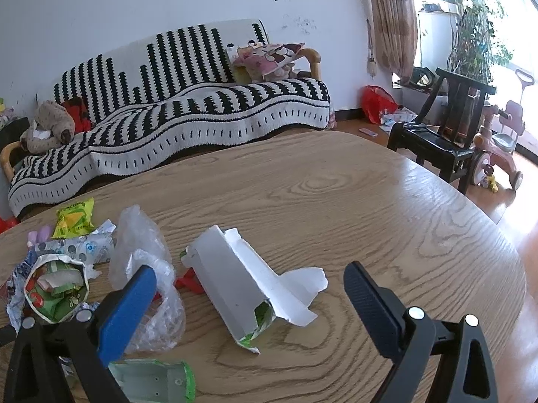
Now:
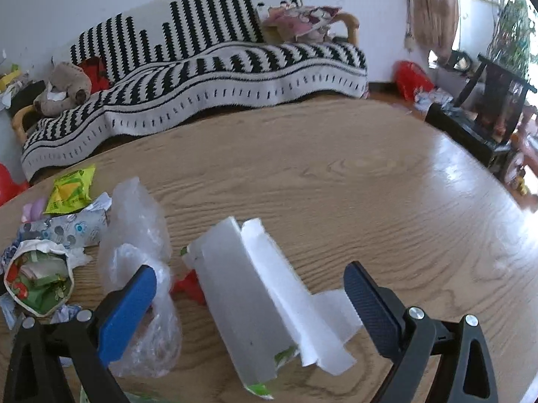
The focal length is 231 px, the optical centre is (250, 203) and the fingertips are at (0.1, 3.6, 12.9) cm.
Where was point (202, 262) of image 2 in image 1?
[198, 258]
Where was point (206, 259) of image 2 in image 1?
[200, 255]
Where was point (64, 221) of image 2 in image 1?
[76, 241]
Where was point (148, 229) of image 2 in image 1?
[155, 238]
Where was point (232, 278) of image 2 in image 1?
[221, 267]
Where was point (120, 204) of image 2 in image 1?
[127, 225]
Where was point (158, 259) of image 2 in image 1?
[164, 260]
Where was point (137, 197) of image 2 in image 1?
[142, 217]
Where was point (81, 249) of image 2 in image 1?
[91, 266]
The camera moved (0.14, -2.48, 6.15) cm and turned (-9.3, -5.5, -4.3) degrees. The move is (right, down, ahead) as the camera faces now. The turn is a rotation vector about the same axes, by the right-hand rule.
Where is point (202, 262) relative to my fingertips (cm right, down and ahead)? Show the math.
In image 1: (198, 258)
Lens distortion: small
With the camera's turn undone = (198, 258) rotated by (9.3, 5.5, 4.3) degrees = (219, 216)
Disparity in y = 216 - 262 = -46 px
Pixels from centre = 216 - 203 = 13 px
Depth = (focal length * move down - pixels from centre * move ahead) / disparity = (231 * (-2.48) - 13 * 6.15) / (-46) = (-572.88 - 79.95) / (-46) = -652.83 / (-46) = 14.2 cm
Right of the camera ~ -3.1 cm
Down from the camera ~ 3.8 cm
Offset = (right, down, depth) - fingertips = (-3.1, 3.8, 14.2) - (0.1, 3.6, 12.9) = (-3.2, 0.2, 1.3) cm
Between the fingers? maybe
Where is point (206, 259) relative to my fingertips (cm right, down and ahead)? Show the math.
In image 1: (200, 255)
Lens distortion: small
With the camera's turn undone = (200, 255) rotated by (9.3, 5.5, 4.3) degrees = (221, 213)
Disparity in y = 213 - 259 = -46 px
Pixels from centre = 213 - 203 = 10 px
Depth = (focal length * move down - pixels from centre * move ahead) / disparity = (231 * (-2.48) - 10 * 6.15) / (-46) = (-572.88 - 61.5) / (-46) = -634.38 / (-46) = 13.8 cm
Right of the camera ~ -2.8 cm
Down from the camera ~ 3.5 cm
Offset = (right, down, depth) - fingertips = (-2.8, 3.5, 13.8) - (0.1, 3.6, 12.9) = (-2.9, -0.1, 0.9) cm
Between the fingers? maybe
